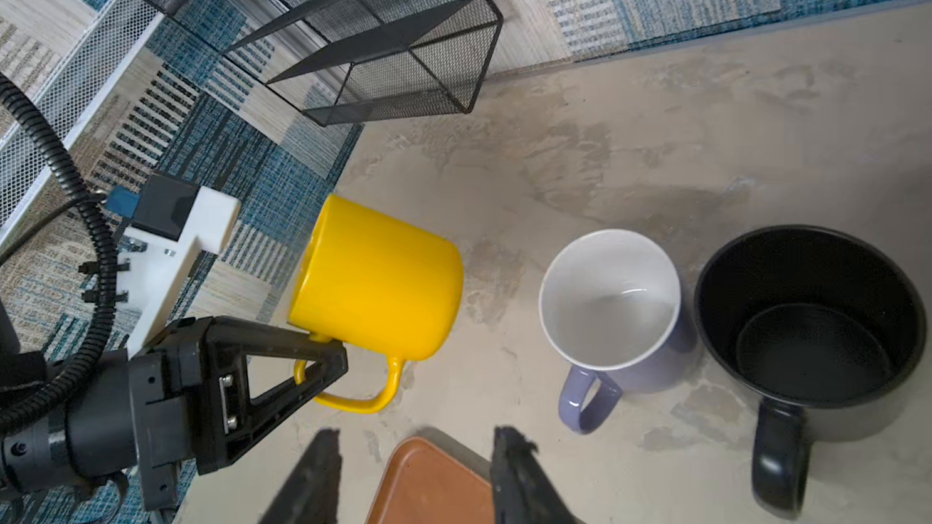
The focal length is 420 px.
Question: Suppose the black mug at 810,313 is dragged straight away from the yellow mug at 374,287. Which way does it move in the camera's view, right or left?
Answer: right

Question: Gripper's leading side when heading for the black mug at 810,313, camera view: right or left?
Answer: right

Question: Would the purple mug at 616,301 need a longer hook than the yellow mug at 374,287 to pull it in to the camera?
Answer: yes

Question: If the two were slid sideways, each keeping its distance from the camera, until they overlapped in the picture, which of the yellow mug at 374,287 or the purple mug at 616,301 would be partly hidden?
Answer: the purple mug

